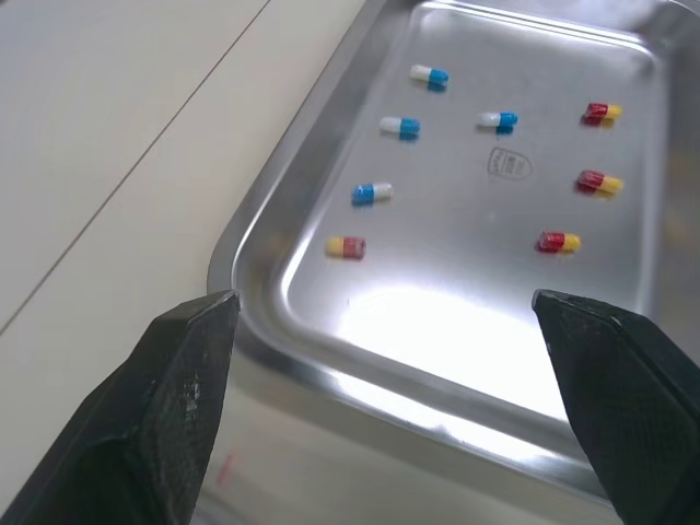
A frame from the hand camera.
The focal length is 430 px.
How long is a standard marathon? A standard marathon is about 42.2 kilometres long.
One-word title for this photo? Capsules
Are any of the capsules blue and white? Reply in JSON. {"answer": "yes"}
hey which is further back, the spot at pixel 493,193 or the spot at pixel 487,447
Format: JSON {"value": "spot at pixel 493,193"}
Find the difference in distance from the camera, the tray near 459,272 versus the spot at pixel 662,348. In mm, please. Format: JSON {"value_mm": 140}
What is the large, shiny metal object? A metal tray
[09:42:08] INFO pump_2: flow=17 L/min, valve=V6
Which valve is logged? V6
Find the difference in distance from the camera, the spot at pixel 216,281 versus the spot at pixel 584,312. In mm, please. Format: JSON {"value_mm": 100}
